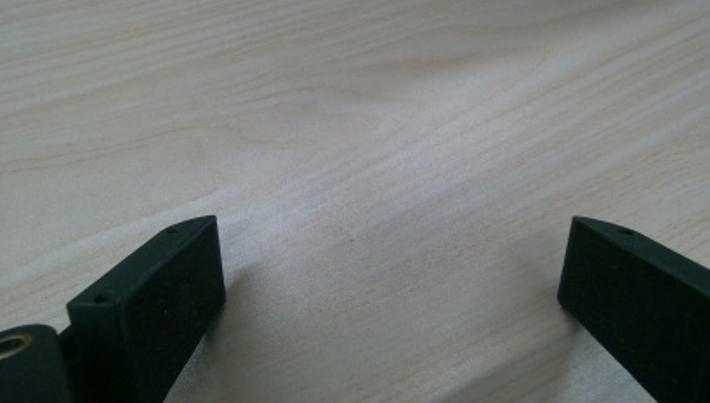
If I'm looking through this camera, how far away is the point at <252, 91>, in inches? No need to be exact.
7in, roughly.
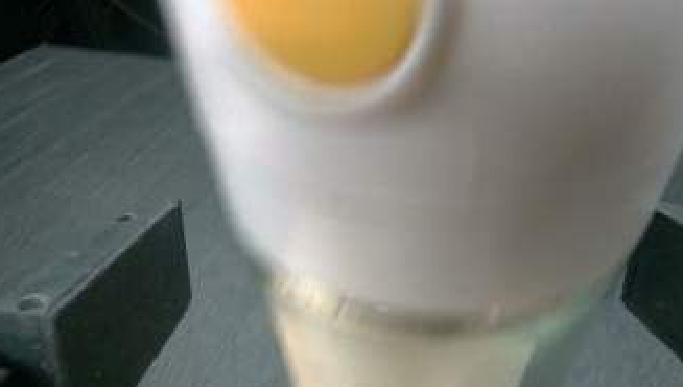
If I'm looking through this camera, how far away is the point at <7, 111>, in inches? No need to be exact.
11in, roughly.
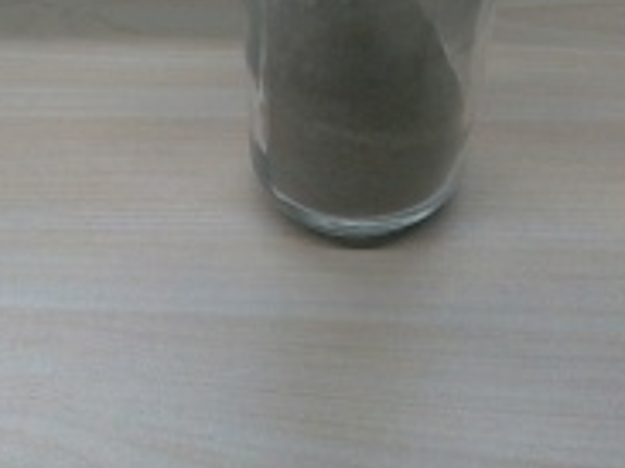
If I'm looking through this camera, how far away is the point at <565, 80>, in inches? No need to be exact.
9in, roughly.
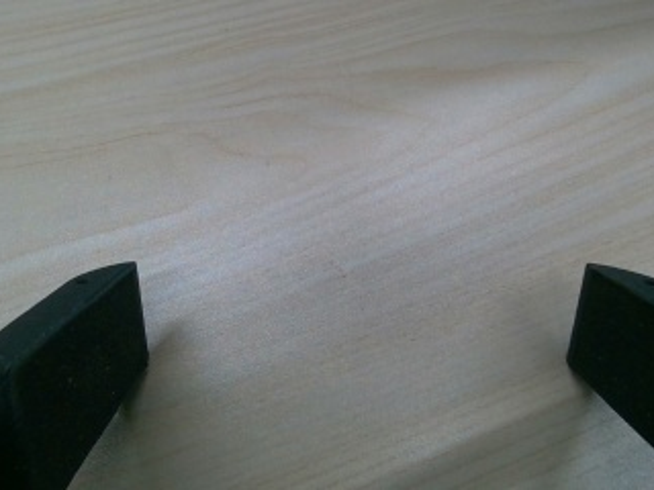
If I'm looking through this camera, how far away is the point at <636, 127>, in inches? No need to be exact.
6in, roughly.
